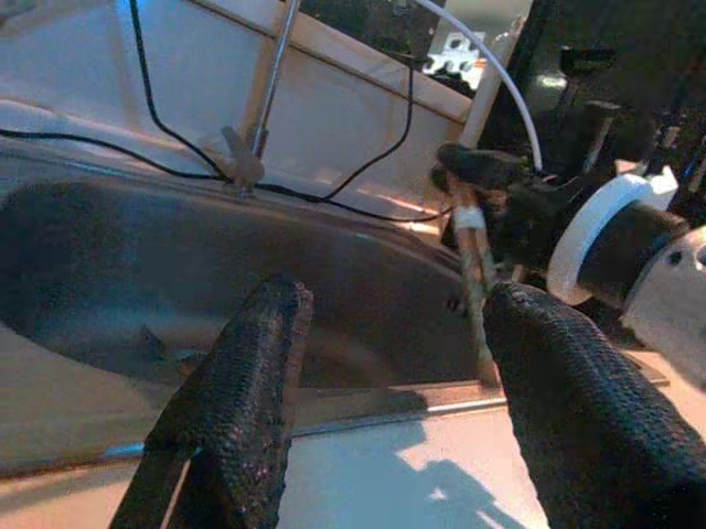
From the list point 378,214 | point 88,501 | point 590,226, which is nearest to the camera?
point 88,501

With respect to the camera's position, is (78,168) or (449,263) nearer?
(78,168)

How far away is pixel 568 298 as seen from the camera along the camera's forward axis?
0.658 feet

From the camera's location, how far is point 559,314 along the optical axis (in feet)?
0.262

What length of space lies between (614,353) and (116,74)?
56.2cm

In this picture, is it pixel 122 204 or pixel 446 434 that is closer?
pixel 446 434

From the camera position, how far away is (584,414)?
0.064 meters

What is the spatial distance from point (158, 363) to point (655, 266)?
47.9 centimetres

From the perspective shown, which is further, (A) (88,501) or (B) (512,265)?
(B) (512,265)

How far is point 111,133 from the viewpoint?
506 millimetres

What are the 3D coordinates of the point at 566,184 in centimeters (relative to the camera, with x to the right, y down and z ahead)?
(9.9, -4.1, 21.0)

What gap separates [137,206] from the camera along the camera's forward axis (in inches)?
18.72

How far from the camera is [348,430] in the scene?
0.660 feet

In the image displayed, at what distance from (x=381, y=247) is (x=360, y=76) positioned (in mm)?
244

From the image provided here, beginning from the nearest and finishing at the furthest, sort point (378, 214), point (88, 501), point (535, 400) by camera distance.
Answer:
point (535, 400), point (88, 501), point (378, 214)

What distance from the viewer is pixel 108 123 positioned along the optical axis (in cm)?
50.4

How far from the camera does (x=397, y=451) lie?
0.200m

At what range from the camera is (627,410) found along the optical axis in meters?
0.060

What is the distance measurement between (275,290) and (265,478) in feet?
0.117

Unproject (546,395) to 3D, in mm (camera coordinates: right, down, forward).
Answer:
(31, 20, 72)

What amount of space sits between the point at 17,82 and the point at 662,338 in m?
0.587

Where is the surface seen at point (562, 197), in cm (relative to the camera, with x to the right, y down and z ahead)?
(9.4, -3.4, 20.4)

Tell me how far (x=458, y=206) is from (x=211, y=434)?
201 mm
